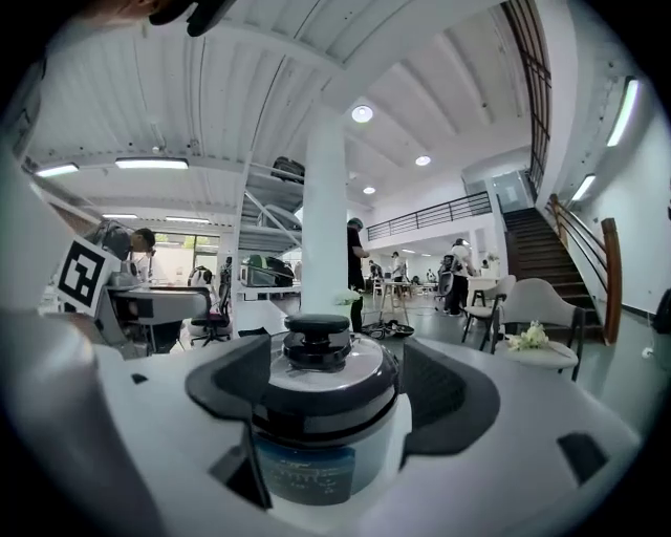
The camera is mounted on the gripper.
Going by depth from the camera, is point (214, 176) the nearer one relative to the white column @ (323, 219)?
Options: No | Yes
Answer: No
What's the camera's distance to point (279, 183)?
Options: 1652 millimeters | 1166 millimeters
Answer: 1166 millimeters
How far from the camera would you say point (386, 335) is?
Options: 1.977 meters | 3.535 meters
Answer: 1.977 meters
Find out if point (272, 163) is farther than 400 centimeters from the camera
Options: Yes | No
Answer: No
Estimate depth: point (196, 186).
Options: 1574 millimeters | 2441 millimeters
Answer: 2441 millimeters
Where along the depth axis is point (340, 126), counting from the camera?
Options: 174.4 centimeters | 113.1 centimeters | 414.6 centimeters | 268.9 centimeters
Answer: 113.1 centimeters
